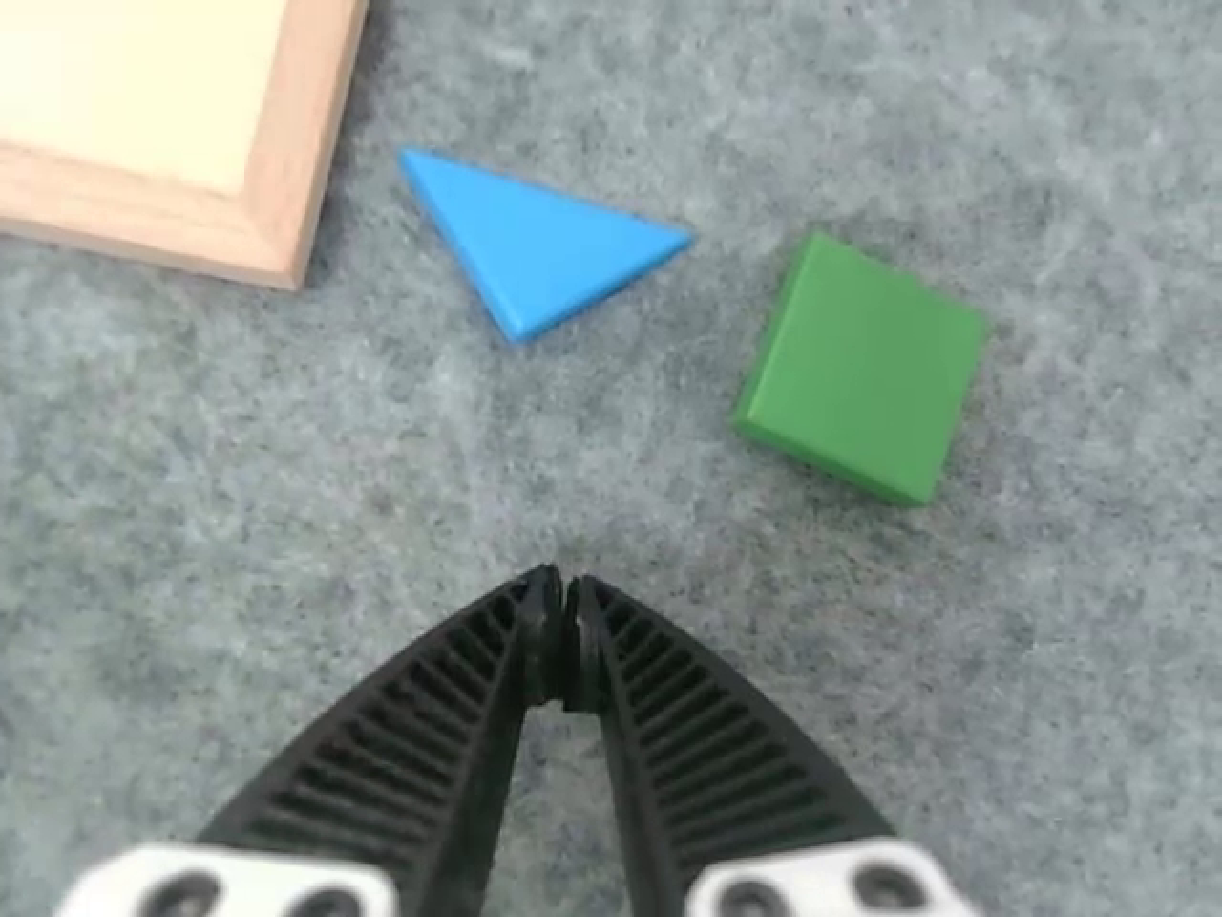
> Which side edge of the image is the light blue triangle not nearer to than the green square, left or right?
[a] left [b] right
[b] right
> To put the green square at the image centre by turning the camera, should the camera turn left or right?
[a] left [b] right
[b] right
